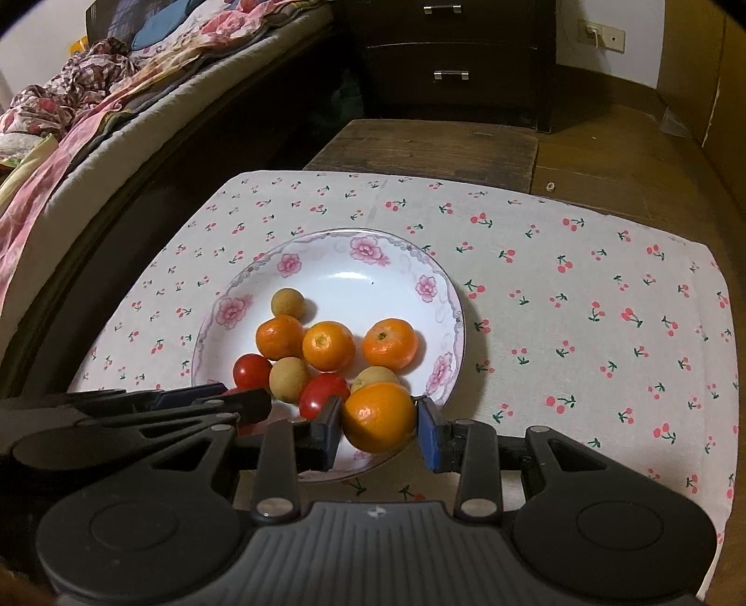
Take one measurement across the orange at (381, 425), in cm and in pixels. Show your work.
Actual size: about 2.8 cm
Opposite edges: (366, 385), (390, 449)
Size in the image = sqrt((390 - 366)^2 + (449 - 385)^2) = 68 px
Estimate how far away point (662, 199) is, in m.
0.602
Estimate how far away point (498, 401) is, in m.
0.202
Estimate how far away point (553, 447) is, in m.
0.077
